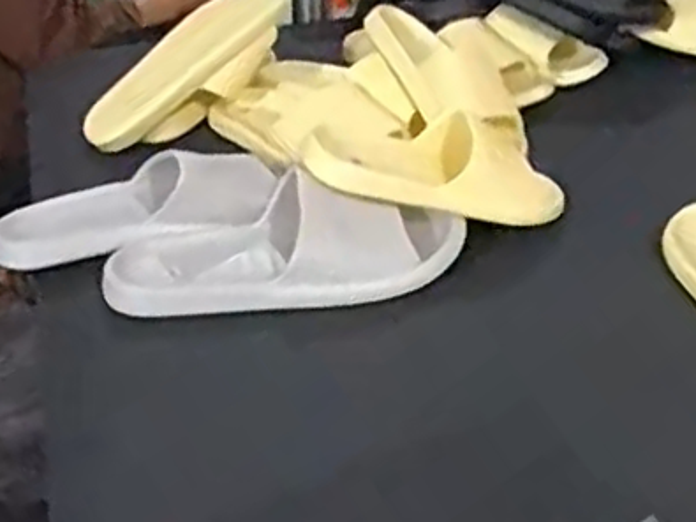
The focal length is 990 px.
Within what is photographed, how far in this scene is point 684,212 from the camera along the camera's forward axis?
847 mm

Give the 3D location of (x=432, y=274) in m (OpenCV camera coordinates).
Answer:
(0.067, 0.011, 0.790)

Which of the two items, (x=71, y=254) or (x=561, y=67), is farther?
(x=561, y=67)

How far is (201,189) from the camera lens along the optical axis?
83.8cm

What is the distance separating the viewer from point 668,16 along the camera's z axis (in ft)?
3.85

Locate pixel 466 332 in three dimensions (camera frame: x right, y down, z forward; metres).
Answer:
(0.094, 0.057, 0.791)

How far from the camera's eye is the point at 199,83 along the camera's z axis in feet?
3.37

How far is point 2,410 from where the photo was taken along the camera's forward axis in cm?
102.1

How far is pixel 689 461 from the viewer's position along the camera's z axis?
2.404 feet

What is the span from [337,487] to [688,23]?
28.11 inches

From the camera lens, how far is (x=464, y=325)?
0.79 m

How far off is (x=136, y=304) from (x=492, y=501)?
0.33 meters

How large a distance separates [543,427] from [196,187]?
1.139 ft

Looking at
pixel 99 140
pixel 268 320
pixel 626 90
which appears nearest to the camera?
pixel 268 320

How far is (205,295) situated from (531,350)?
261mm

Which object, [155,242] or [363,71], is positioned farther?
[363,71]

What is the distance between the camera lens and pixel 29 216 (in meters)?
0.86

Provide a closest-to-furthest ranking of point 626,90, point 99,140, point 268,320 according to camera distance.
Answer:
point 268,320
point 99,140
point 626,90

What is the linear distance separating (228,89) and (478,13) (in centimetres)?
31.9

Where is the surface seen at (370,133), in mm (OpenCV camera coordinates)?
(22, -122, 945)

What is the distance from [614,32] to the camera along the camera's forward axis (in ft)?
3.88

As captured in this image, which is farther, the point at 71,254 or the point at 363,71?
the point at 363,71

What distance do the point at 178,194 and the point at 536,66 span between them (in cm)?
50.7
